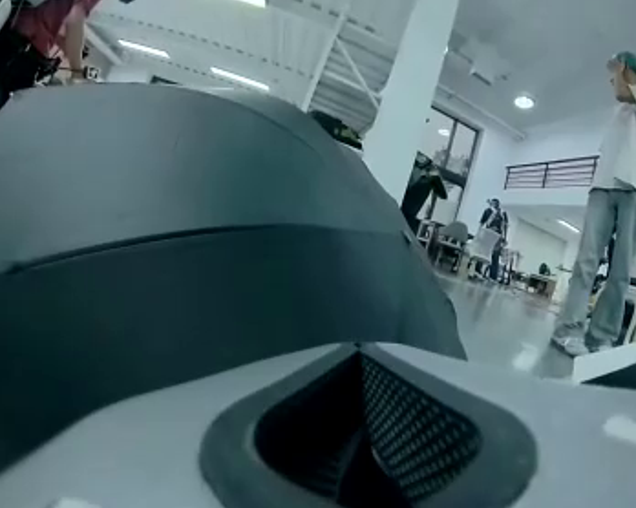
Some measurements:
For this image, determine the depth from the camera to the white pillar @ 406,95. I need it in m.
1.43 m.

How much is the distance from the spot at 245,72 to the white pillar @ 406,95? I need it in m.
4.31 m.

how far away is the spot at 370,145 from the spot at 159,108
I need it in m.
1.48 m.

